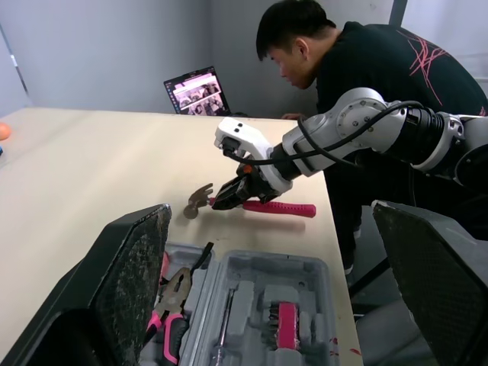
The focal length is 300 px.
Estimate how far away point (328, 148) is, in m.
0.318
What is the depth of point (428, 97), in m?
0.729
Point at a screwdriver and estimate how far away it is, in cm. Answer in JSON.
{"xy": [217, 354], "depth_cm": 25.4}
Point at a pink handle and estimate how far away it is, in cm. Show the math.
Pixel: (271, 207)
Edge pixels: (242, 206), (315, 211)
Size in the image = √((315 - 242)² + (211 - 206)²) = 73 px
Physical size ≈ 10.1 cm
Distance = focal length × physical size / size in the image = 300 × 10.1 / 73 = 41.5 cm
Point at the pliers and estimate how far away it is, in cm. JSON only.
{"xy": [166, 313], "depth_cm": 28.4}
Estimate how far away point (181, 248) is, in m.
0.355
